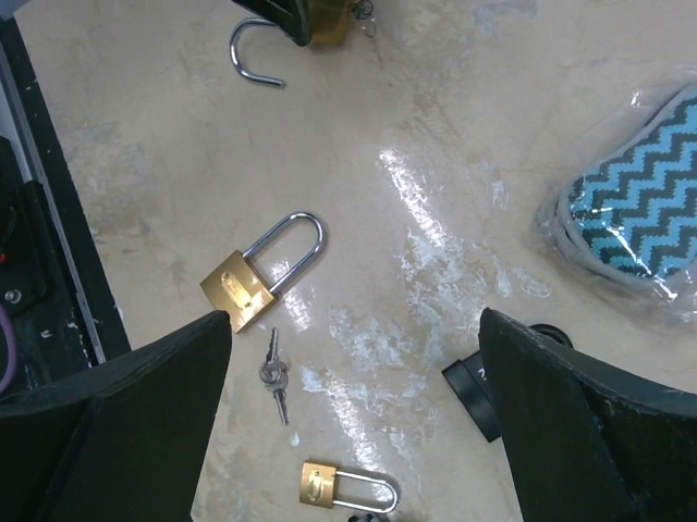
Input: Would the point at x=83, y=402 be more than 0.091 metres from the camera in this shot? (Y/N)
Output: N
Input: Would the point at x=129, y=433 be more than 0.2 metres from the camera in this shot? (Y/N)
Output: N
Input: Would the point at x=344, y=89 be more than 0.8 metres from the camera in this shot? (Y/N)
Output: N
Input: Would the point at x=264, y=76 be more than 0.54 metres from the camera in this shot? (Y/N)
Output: N
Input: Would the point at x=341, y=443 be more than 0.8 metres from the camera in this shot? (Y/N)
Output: N
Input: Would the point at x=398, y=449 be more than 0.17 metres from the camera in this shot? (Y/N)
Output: Y
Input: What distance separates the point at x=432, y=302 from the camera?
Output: 0.334 metres
